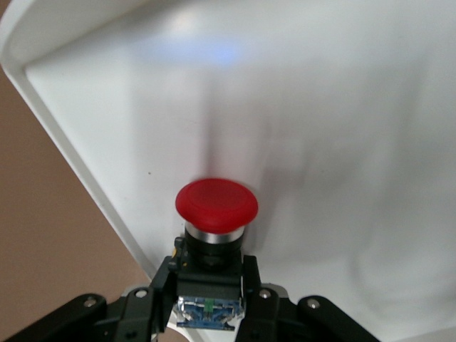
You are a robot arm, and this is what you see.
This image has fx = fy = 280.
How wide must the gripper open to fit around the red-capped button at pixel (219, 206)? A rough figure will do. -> Around 4 centimetres.
